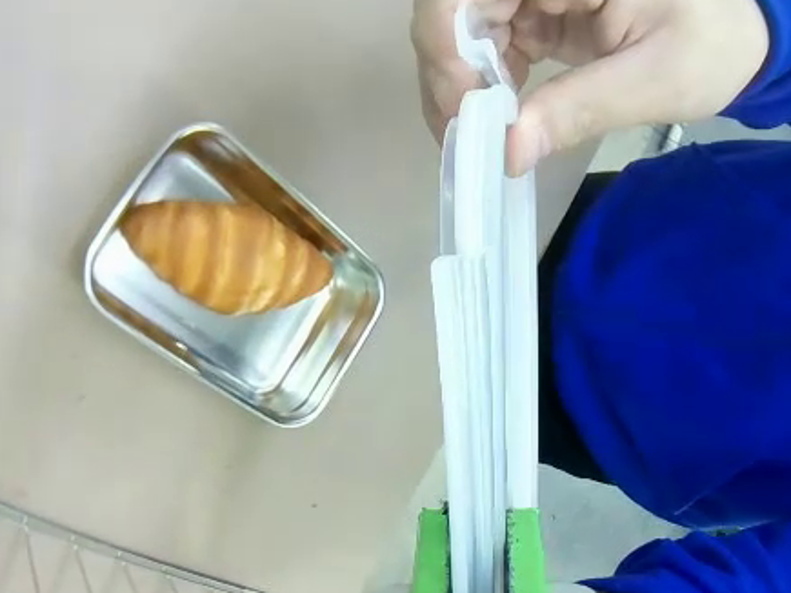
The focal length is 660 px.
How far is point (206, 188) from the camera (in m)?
0.39
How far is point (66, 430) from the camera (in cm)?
36.7
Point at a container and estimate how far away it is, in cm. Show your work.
Pixel: (279, 361)
Edges: (177, 363), (301, 197)
Size in pixels = √((301 - 177)² + (363 - 197)²) = 207 px
Physical size ≈ 12.8 cm
Depth = focal length · physical size / size in pixels = 660 · 12.8 / 207 = 40.8 cm
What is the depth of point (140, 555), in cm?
40.1
